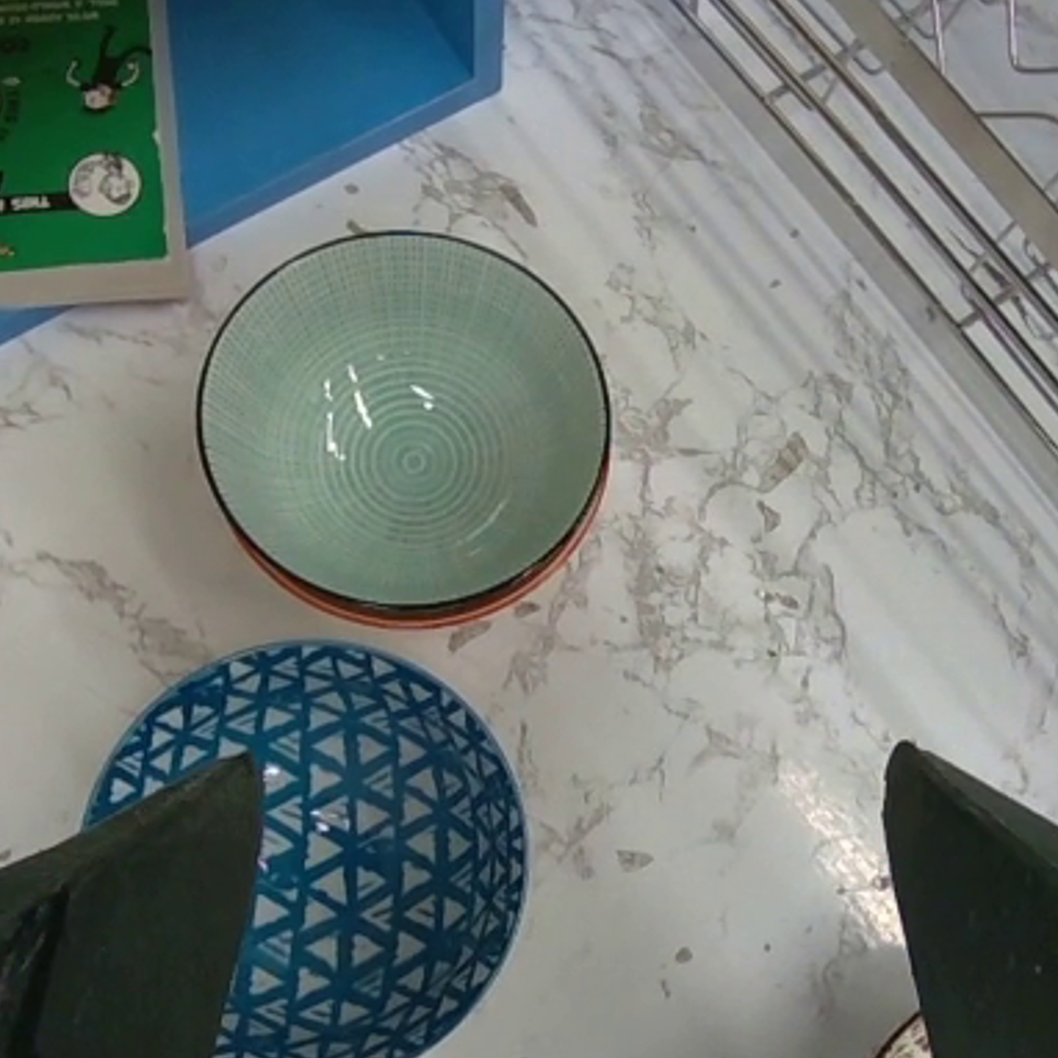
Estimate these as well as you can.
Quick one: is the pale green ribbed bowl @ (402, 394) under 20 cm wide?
Yes.

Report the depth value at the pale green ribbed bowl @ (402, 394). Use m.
~0.344 m.

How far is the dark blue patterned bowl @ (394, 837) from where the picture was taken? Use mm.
~334 mm.

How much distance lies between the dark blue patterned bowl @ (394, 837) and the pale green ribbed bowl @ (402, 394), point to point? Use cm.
~13.9 cm.

